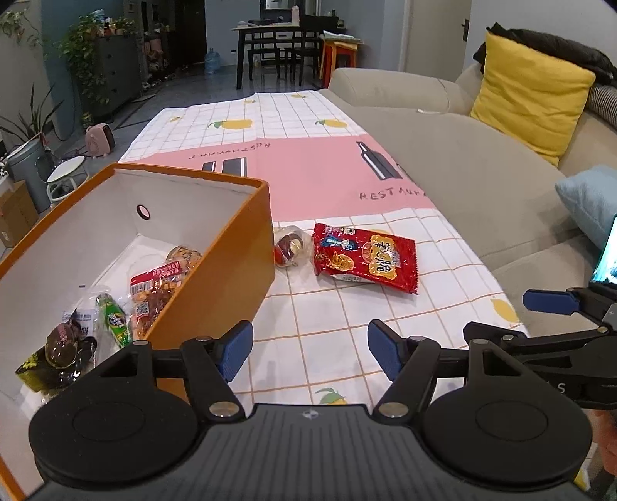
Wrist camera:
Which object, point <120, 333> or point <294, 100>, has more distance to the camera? point <294, 100>
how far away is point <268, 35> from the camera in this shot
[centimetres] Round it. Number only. 290
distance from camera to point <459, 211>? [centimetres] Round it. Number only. 43
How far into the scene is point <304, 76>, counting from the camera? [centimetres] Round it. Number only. 313
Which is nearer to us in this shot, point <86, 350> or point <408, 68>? point <86, 350>
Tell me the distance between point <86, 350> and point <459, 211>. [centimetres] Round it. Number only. 53
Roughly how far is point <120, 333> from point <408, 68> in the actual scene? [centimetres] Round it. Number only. 278
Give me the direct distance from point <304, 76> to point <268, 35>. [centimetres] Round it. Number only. 80
